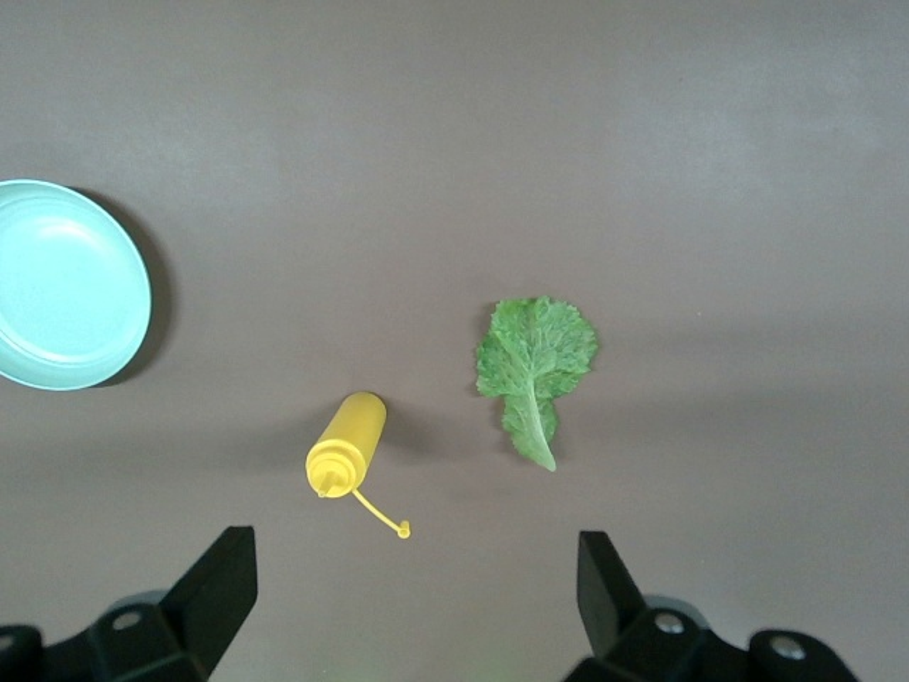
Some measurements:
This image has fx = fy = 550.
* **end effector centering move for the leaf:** right by 9.2cm / up by 1.1cm
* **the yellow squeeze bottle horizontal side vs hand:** left
